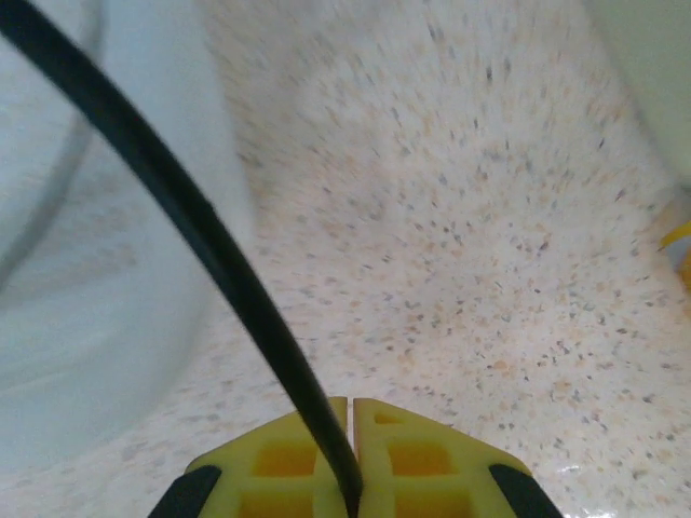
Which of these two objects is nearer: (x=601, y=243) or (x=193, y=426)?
(x=601, y=243)

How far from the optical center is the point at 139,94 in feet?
0.60

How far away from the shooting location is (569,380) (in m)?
0.15

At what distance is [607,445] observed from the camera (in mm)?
143

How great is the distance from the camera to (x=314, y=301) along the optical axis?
0.17 metres

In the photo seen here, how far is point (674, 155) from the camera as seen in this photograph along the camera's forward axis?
132mm

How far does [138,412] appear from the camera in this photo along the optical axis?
0.19m

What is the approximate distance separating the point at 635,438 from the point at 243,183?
0.559 ft

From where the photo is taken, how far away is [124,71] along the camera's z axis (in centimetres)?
18.1

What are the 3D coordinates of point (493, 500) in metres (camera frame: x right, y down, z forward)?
(0.019, 0.031, 0.055)

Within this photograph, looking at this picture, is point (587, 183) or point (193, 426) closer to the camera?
point (587, 183)

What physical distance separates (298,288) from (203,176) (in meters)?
0.06

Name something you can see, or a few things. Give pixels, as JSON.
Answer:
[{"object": "thin black cable", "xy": [229, 278]}]

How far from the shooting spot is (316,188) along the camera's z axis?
6.54 inches

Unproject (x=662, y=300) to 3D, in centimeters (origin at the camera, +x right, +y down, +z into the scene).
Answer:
(10.5, 1.2, 13.9)

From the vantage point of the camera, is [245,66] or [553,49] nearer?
[553,49]

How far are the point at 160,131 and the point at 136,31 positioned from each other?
0.137 ft

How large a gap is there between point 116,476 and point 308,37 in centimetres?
20.8
